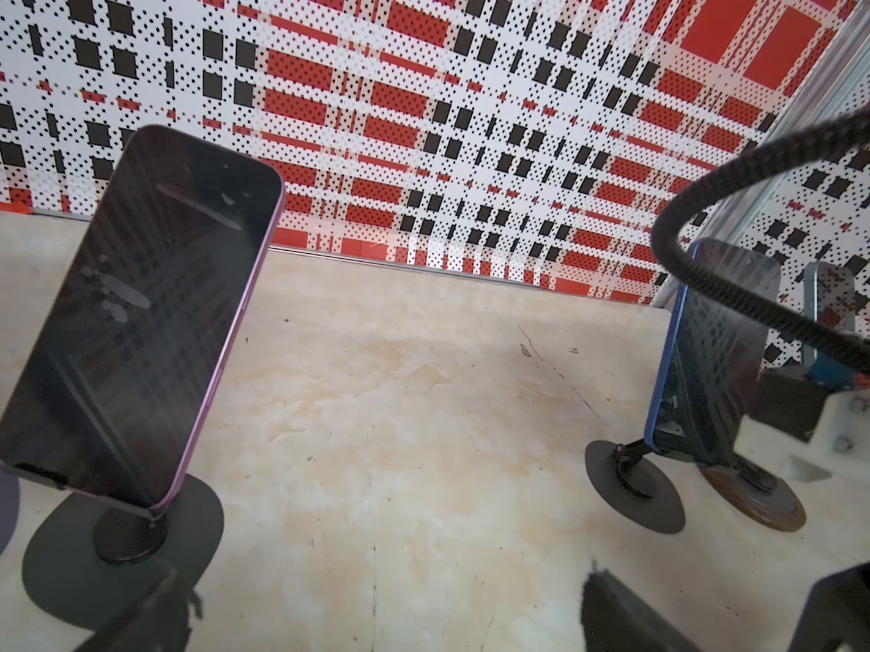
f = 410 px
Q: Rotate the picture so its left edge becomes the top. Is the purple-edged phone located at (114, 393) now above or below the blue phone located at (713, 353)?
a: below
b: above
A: b
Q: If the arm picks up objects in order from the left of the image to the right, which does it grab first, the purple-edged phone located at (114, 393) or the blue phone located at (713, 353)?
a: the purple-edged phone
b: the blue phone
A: a
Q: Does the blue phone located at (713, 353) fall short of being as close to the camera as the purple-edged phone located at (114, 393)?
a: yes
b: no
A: a
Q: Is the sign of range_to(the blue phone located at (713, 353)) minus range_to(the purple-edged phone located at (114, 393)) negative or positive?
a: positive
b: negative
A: a
